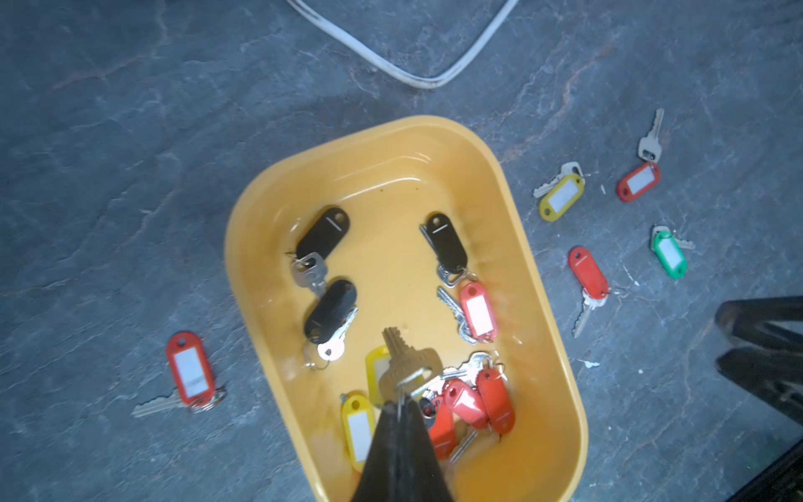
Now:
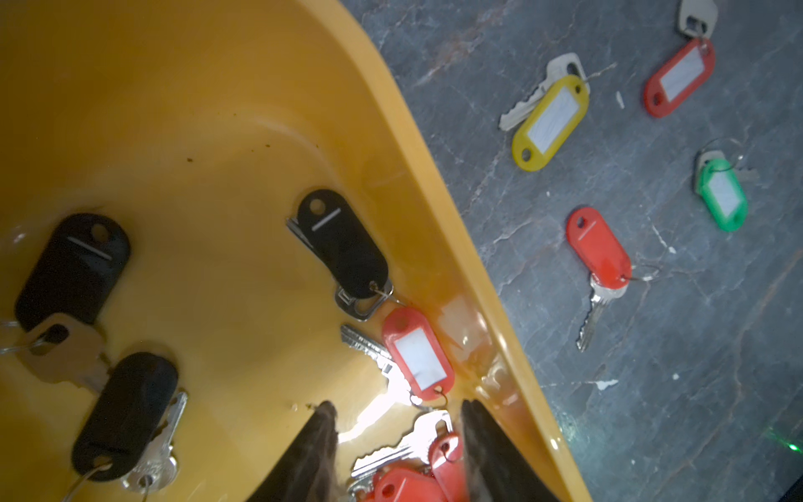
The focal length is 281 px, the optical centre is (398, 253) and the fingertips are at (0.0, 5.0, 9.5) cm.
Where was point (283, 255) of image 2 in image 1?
[415, 243]
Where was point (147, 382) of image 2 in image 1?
[343, 296]
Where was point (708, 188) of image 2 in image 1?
[659, 248]
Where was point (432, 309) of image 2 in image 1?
[491, 284]
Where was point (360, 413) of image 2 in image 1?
[440, 342]
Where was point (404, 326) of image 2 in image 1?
[473, 293]
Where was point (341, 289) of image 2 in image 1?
[440, 266]
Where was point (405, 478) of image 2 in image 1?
[463, 388]
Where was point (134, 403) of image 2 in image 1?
[335, 306]
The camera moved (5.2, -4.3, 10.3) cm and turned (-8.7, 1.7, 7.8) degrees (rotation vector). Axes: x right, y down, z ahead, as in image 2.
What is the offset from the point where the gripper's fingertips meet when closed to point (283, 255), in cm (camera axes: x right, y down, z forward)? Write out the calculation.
Same point in image 1: (415, 243)
Lens distortion: small
Corrected for the turn = (415, 243) rotated by (8.7, -1.7, -7.8) degrees = (402, 198)
Parallax in x = 402 − 283 = 119 px
Pixels from centre = 402 − 398 = 4 px
Depth = (focal length × move right − pixels from centre × move ahead) ÷ parallax = (281 × 5.2 − 4 × 10.3) ÷ 119 = (1461.2 − 41.2) ÷ 119 = 1420 ÷ 119 = 11.9 cm
Right of the camera = (x − centre x) × depth ÷ focal length = (283 − 398) × 11.9 ÷ 281 = -4.9 cm
Down from the camera = (y − centre y) × depth ÷ focal length = (255 − 253) × 11.9 ÷ 281 = 0.1 cm
Offset = (right, down, depth) − fingertips = (-4.9, 0.1, 11.9) − (0.0, 5.0, 9.5) = (-4.9, -4.9, 2.4) cm
If I closed now, would that point be between the fingertips? no
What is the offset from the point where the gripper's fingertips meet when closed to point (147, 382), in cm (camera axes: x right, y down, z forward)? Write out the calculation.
Same point in image 1: (343, 296)
Lens distortion: small
Corrected for the turn = (343, 296) rotated by (8.7, -1.7, -7.8) degrees = (339, 261)
Parallax in x = 339 − 147 = 192 px
Pixels from centre = 339 − 398 = -59 px
Depth = (focal length × move right − pixels from centre × move ahead) ÷ parallax = (281 × 5.2 − (-59) × 10.3) ÷ 192 = (1461.2 − (-607.7)) ÷ 192 = 2068.9 ÷ 192 = 10.8 cm
Right of the camera ≈ -9.7 cm
Down from the camera ≈ 4.7 cm
Offset = (right, down, depth) − fingertips = (-9.7, 4.7, 10.8) − (0.0, 5.0, 9.5) = (-9.7, -0.3, 1.3) cm
If I closed now, would that point be between the fingertips? no
